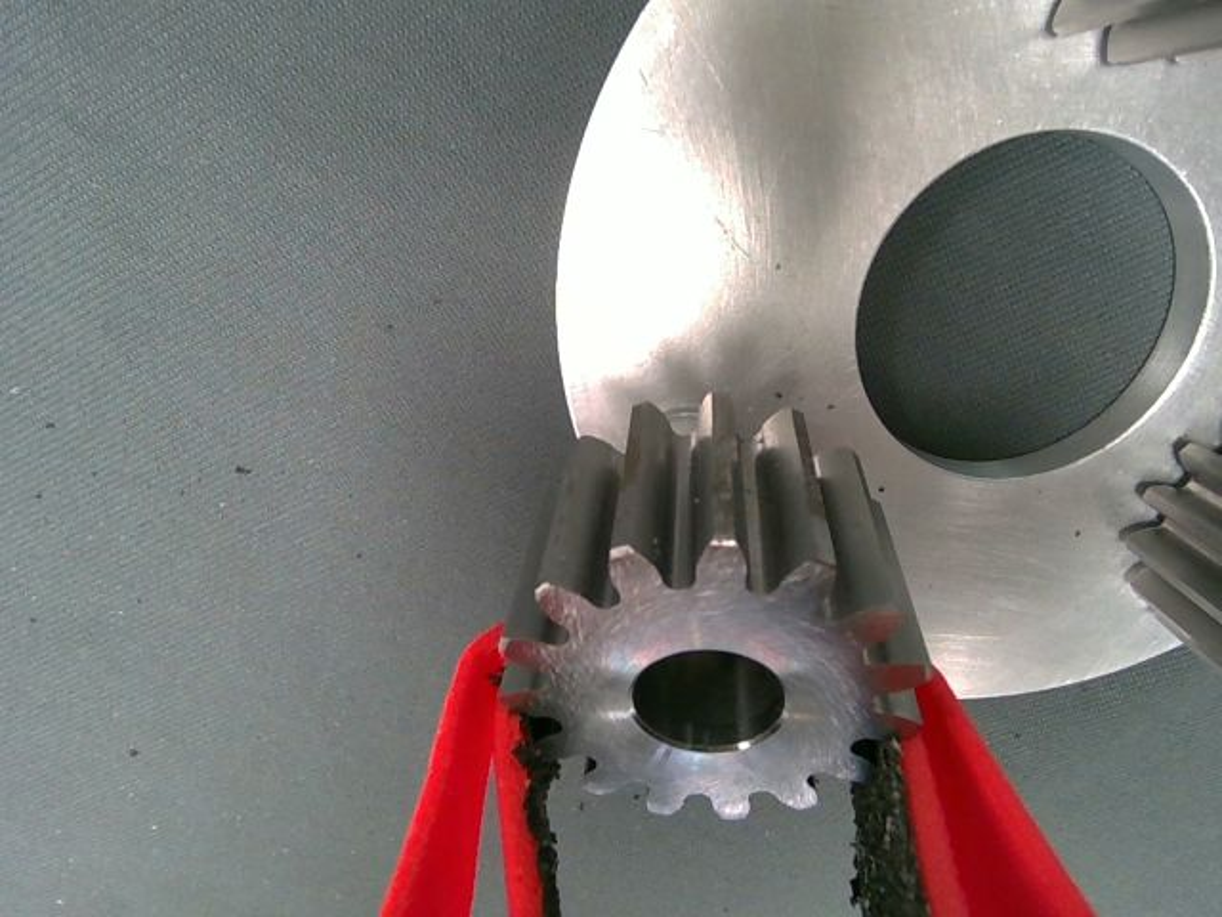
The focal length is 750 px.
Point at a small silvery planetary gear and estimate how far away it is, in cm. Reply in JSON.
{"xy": [711, 631], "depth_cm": 7.1}
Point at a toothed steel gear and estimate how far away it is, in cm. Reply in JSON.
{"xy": [1177, 577], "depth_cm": 11.1}
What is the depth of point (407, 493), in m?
0.123
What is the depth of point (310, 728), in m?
0.143
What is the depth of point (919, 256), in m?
0.109
